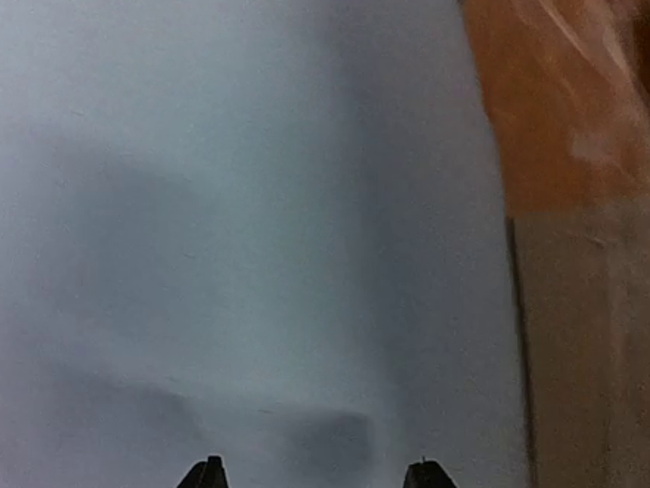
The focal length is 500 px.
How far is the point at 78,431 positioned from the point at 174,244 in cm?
6.7

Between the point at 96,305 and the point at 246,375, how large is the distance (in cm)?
4.7

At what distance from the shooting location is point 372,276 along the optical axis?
0.12m

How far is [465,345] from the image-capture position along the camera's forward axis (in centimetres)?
12.2

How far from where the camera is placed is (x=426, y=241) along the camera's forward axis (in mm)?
122

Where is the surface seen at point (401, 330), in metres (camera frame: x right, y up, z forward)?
(0.019, -0.022, 0.123)

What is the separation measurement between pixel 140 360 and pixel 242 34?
0.09 meters

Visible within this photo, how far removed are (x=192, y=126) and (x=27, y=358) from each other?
0.09 metres

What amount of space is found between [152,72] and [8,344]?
96 millimetres

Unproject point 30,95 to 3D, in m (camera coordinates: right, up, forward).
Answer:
(-0.092, 0.046, 0.134)

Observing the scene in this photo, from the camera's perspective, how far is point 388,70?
12.3 centimetres

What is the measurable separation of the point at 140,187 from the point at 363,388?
3.13 inches

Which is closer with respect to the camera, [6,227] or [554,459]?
[554,459]

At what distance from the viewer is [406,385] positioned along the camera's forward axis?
12.3 cm

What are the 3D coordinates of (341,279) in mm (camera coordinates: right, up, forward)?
(4, -9, 125)

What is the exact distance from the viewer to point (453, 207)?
0.399 ft

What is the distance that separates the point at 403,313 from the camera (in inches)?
4.85

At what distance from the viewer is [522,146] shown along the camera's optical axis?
0.362ft

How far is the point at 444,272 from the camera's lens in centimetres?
12.2
